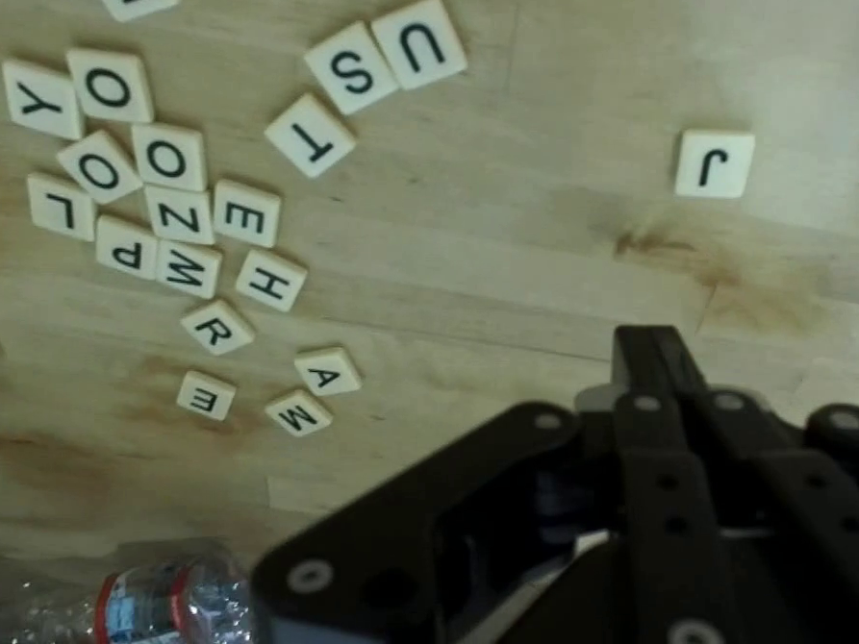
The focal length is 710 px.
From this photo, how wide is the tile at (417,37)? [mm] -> About 19 mm across.
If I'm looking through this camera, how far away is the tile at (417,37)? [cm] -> Maybe 17.5 cm.
